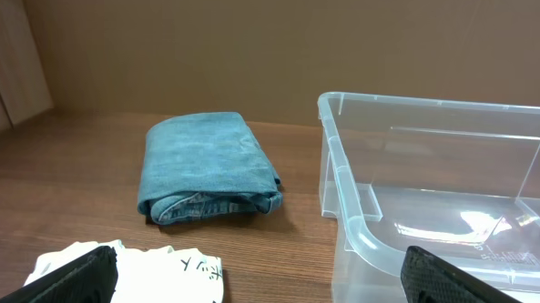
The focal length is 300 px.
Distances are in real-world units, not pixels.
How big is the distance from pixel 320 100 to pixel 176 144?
213 mm

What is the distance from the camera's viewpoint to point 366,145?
40.2 centimetres

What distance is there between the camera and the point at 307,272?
0.296m

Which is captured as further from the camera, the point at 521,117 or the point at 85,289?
the point at 521,117

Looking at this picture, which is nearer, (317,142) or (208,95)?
(317,142)

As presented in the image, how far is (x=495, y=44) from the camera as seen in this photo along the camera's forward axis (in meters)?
0.518

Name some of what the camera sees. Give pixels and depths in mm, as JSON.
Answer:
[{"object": "white printed cloth", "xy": [151, 274], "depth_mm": 247}]

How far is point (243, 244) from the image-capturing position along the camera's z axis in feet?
1.062

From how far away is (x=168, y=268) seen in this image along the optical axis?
25.0 centimetres

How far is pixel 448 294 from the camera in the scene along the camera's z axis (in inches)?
2.89

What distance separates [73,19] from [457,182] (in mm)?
719

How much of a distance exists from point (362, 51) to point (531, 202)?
0.345 meters

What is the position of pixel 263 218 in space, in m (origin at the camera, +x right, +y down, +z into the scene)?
(-0.008, 0.083, 0.363)

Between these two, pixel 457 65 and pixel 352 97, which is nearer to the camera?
pixel 352 97

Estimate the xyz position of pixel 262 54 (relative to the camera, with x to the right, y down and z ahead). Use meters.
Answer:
(-0.014, -0.183, 0.557)

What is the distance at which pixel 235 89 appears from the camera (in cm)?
59.4

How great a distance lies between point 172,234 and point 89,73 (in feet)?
1.497

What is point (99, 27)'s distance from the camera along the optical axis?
557mm
